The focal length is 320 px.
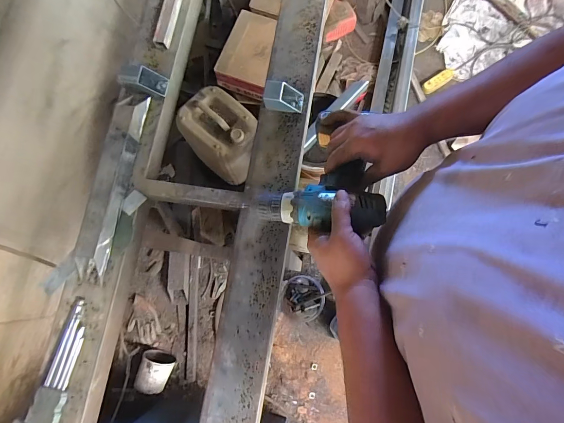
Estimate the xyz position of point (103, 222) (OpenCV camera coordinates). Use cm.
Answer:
(-31.4, 2.0, 59.2)

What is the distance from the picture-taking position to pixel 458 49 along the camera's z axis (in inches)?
59.92

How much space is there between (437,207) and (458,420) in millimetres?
199

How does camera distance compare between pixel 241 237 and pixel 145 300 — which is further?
pixel 145 300

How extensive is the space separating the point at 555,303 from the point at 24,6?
1.37 m

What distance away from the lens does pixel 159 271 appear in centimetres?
141.3

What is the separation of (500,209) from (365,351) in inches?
8.33

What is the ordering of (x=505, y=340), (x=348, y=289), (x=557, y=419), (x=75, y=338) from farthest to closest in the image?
(x=75, y=338) > (x=348, y=289) > (x=505, y=340) > (x=557, y=419)

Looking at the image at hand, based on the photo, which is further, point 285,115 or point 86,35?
point 86,35

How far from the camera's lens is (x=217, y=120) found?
45.16 inches

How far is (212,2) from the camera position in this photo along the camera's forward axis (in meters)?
1.43

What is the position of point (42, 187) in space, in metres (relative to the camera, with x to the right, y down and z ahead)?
(-0.790, -0.079, 1.128)

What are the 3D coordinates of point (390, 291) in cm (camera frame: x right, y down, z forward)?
(12.1, 8.8, 34.2)

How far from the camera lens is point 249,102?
128.2 cm

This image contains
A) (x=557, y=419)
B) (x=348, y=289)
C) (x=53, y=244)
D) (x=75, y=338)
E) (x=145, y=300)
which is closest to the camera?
(x=557, y=419)

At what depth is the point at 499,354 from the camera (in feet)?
0.58

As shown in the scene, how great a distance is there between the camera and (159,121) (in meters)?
0.67

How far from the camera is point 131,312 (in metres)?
1.42

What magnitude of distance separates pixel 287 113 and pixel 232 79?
60.9 centimetres

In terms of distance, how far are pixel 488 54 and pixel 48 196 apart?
6.463 ft

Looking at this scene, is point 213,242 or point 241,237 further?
point 213,242

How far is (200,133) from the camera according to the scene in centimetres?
112.3

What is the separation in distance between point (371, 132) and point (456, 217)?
6.93 inches
